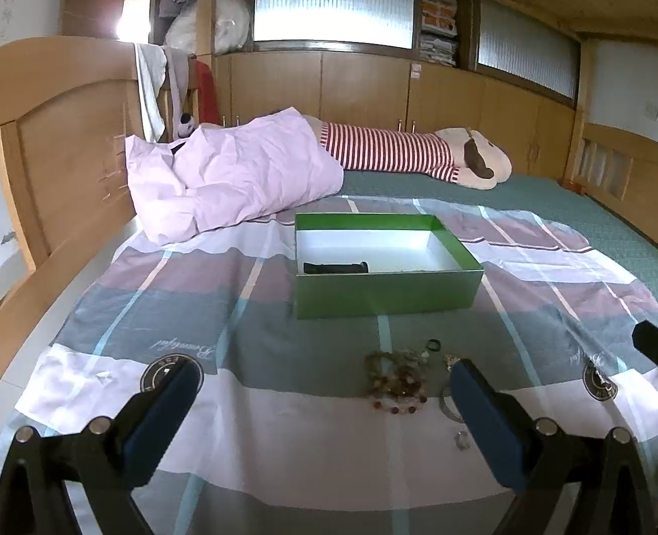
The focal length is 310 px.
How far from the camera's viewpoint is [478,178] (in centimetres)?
100.9

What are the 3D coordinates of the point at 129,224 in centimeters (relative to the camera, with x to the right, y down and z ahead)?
(-45.5, -10.1, 60.2)

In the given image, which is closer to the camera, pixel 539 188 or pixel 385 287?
pixel 385 287

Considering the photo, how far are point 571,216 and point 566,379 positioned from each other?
92.2 centimetres

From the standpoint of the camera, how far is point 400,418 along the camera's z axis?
11.63 inches

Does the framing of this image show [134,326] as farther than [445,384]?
Yes

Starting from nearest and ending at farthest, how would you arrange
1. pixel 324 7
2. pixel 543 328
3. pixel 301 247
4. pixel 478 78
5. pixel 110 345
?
pixel 110 345, pixel 543 328, pixel 301 247, pixel 324 7, pixel 478 78

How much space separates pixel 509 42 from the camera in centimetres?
105.0

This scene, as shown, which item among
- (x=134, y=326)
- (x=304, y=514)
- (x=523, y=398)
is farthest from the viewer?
(x=134, y=326)

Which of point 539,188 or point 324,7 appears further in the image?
point 539,188

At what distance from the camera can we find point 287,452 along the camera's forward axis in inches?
10.12

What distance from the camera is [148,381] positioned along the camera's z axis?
306 mm

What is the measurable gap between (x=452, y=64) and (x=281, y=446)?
5.842ft

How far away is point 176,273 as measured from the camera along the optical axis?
0.49 meters

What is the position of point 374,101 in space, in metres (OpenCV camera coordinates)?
(0.199, -0.712, 1.195)

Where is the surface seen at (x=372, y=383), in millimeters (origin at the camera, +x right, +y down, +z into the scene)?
(50, 131, 336)

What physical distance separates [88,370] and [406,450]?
1.294 feet

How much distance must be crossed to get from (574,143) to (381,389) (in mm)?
1847

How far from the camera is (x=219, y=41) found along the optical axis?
0.97m

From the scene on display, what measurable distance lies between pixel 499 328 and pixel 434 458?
245 millimetres

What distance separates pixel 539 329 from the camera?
0.41m

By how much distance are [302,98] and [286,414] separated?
1.23m

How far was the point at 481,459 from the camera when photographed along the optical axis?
24.5 centimetres
